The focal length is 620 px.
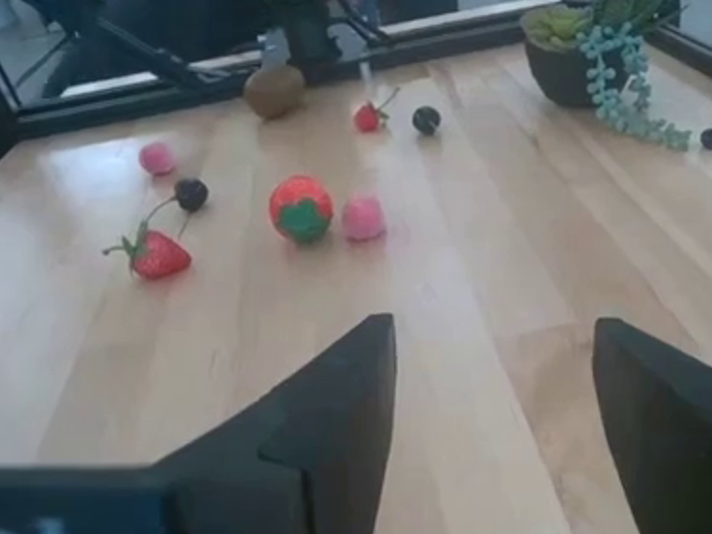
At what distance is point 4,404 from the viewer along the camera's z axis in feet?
1.16

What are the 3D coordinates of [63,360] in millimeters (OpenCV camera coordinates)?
(-165, 53, 376)

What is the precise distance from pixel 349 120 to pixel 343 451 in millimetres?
542

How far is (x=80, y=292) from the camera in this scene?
433 millimetres

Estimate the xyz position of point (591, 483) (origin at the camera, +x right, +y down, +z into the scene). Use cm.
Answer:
(9.3, 8.5, 23.2)

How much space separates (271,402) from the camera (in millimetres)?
77

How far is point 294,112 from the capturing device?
0.63 metres

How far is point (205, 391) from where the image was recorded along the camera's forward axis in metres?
0.33

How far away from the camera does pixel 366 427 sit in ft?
0.27

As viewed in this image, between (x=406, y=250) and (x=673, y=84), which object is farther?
(x=673, y=84)

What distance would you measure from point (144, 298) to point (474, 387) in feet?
0.75

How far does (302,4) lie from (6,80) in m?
0.34

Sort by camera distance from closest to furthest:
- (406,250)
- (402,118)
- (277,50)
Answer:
(406,250) → (402,118) → (277,50)

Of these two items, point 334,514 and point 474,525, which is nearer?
point 334,514

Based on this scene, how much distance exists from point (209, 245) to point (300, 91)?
24.8cm

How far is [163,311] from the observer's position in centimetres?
39.4

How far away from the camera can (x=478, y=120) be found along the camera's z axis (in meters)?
0.53

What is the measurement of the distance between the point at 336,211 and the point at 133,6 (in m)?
0.42

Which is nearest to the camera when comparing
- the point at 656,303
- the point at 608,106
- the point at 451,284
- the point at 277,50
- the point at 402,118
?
the point at 656,303

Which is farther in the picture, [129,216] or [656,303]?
[129,216]

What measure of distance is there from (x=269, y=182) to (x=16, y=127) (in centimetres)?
36.8

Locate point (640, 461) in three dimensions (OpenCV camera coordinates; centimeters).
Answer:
(4.1, 2.8, 8.4)

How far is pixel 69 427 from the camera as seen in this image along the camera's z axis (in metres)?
0.33
